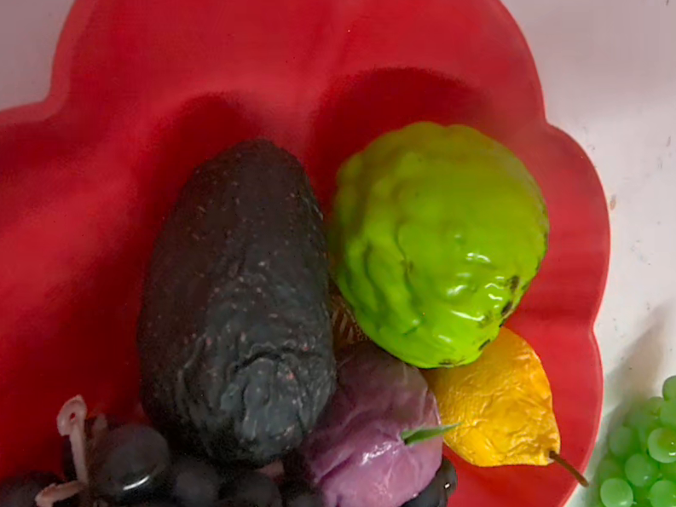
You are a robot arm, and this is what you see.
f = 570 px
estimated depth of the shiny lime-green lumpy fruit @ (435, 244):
0.170 m.
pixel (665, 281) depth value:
0.353 m.
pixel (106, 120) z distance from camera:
0.152 m.
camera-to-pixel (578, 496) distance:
0.329 m.
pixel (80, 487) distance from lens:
0.144 m.
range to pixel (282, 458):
0.177 m.
